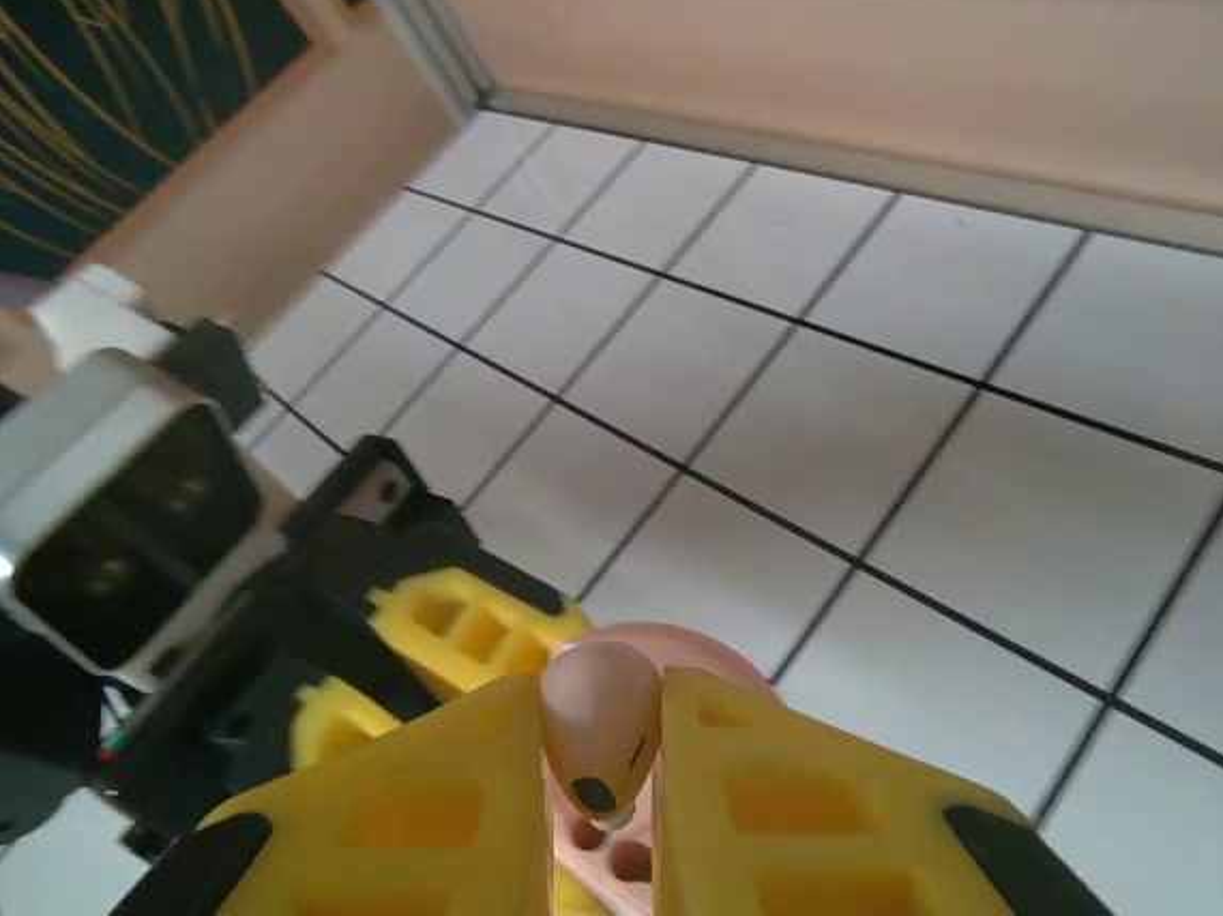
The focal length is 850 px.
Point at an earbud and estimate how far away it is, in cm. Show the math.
Position in the image: (603, 689)
Edges: (600, 642), (600, 824)
Size in the image = 824 − 642 = 182 px
Actual size ≈ 1.7 cm
Depth = focal length × actual size / size in the image = 850 × 1.7 / 182 = 7.9 cm
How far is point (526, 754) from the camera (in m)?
0.072
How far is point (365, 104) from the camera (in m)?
0.745
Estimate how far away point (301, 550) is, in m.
0.188
